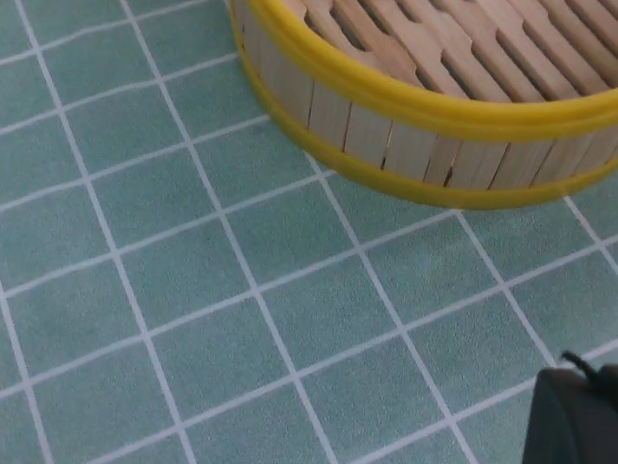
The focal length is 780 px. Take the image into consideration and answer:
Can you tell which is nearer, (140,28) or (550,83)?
(550,83)

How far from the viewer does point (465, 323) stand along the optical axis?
0.324 m

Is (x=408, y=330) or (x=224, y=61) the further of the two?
(x=224, y=61)

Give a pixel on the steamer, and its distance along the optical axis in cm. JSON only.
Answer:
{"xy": [484, 113], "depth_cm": 29.3}

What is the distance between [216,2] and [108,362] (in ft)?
0.644

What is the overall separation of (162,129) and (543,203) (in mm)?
176

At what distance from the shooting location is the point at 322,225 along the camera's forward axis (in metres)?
0.343

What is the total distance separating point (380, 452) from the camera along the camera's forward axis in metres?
0.297

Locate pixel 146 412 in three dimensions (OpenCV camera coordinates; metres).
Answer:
(-0.063, 0.069, 0.299)

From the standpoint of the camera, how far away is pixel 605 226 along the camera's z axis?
0.350 m

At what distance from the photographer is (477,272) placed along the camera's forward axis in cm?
33.6

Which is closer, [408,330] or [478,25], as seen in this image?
[408,330]

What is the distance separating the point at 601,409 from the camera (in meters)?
0.099

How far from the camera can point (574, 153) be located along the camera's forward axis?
319 mm

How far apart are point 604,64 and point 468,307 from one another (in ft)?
0.418

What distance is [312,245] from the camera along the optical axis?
0.338 metres

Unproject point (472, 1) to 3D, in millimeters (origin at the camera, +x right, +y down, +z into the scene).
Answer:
(77, -109, 372)

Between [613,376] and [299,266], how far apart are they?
22.7cm
